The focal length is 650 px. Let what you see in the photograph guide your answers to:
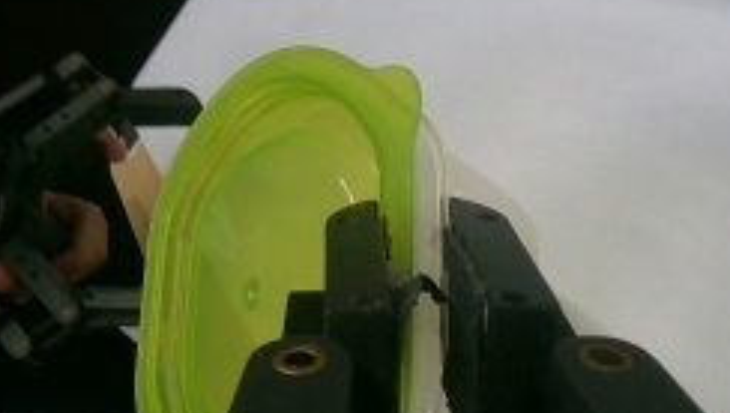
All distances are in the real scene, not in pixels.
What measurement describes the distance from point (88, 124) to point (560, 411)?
0.931 feet

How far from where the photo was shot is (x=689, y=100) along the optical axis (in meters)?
0.190

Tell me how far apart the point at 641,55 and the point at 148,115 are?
0.709 ft

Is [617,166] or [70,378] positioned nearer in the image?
[617,166]

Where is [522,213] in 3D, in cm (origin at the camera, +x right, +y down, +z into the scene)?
(5.2, 0.3, 21.5)

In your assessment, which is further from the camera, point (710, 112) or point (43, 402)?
point (43, 402)

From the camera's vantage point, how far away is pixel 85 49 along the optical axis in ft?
3.567

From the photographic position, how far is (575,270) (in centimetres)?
19.3

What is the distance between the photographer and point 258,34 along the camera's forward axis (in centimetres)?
39.2

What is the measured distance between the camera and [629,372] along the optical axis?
67 mm

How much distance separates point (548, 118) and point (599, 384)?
0.554 ft

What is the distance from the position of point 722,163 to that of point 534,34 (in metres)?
0.091

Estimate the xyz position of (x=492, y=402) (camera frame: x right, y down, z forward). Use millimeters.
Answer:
(15, 24, 78)

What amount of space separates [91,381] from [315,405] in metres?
0.446

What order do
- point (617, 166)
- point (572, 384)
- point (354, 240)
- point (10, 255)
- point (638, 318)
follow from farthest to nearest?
1. point (10, 255)
2. point (617, 166)
3. point (638, 318)
4. point (354, 240)
5. point (572, 384)

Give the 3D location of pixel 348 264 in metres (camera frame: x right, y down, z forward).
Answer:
(-0.002, 0.008, 0.090)

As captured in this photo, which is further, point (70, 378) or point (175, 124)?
point (70, 378)

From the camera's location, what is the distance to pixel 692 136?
186mm

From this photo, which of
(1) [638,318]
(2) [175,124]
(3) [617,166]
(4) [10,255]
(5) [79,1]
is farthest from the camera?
(5) [79,1]

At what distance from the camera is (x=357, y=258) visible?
91 millimetres

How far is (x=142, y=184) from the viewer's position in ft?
1.413

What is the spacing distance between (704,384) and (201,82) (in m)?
0.345

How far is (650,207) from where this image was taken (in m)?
0.186
